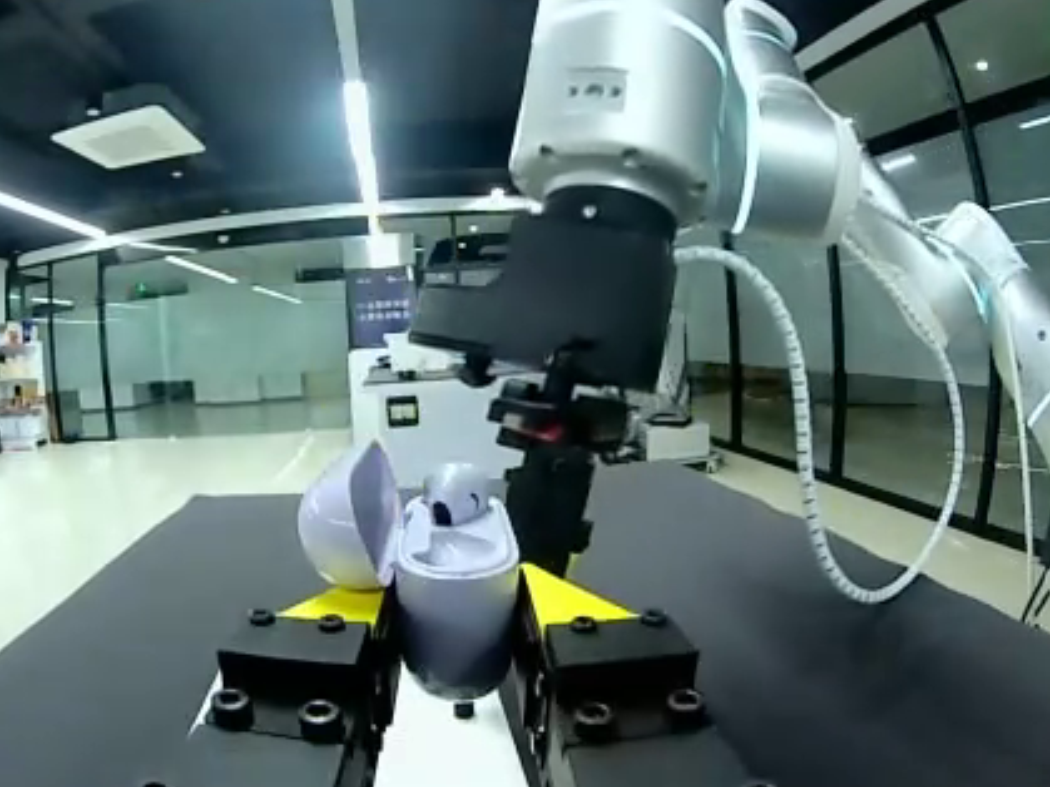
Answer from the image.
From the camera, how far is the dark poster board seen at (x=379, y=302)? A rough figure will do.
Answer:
~160 in
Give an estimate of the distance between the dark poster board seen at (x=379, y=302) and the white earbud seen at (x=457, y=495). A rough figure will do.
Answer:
~160 in
